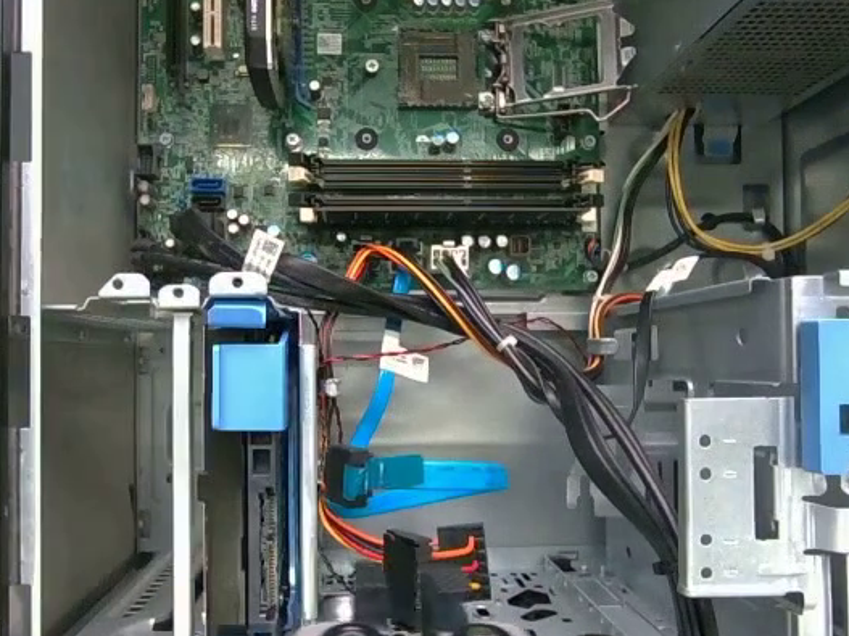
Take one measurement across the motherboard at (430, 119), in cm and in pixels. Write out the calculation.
True size ~ 24.3 cm
Edge pixels: (139, 113), (599, 124)
Size in pixels = sqrt((599 - 139)**2 + (124 - 113)**2) = 460 px
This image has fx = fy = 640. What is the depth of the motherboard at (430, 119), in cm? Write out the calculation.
Distance from the camera = focal length * true size / size in pixels = 640 * 24.3 / 460 = 33.8 cm
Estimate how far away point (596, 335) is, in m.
0.32
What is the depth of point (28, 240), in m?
0.18
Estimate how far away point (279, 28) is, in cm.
27.1
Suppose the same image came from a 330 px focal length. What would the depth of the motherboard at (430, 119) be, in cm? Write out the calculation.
Distance from the camera = focal length * true size / size in pixels = 330 * 24.3 / 460 = 17.4 cm
